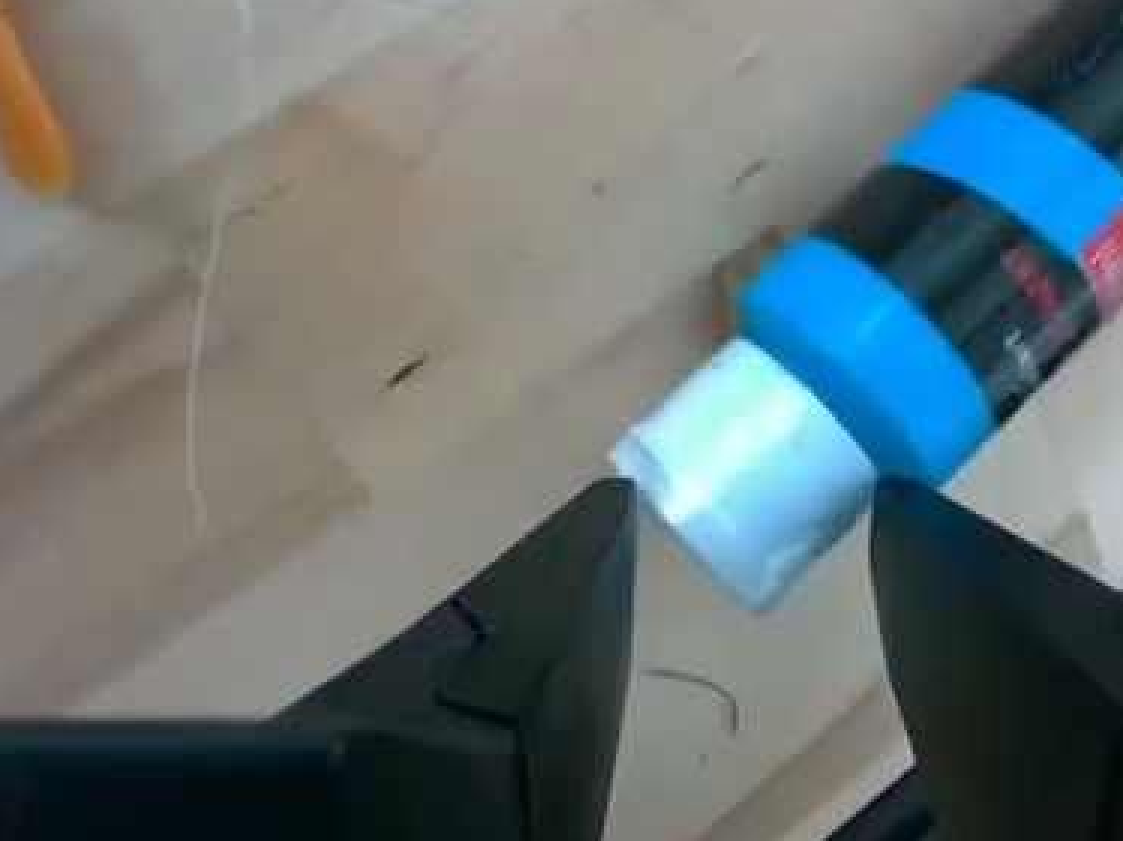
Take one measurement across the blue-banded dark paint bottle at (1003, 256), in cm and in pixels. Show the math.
Actual size ≈ 3.0 cm
Endpoints: (898, 148), (1085, 339)
Apparent size = √((1085 − 898)² + (339 − 148)²) = 267 px
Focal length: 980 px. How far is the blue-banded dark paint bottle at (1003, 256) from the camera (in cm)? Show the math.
Depth = focal length × actual size ÷ apparent size = 980 × 3.0 ÷ 267 = 11.0 cm
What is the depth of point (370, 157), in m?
0.108
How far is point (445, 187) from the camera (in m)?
0.112
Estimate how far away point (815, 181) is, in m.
0.129
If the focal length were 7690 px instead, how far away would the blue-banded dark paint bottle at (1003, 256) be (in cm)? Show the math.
Depth = focal length × actual size ÷ apparent size = 7690 × 3.0 ÷ 267 = 86.4 cm
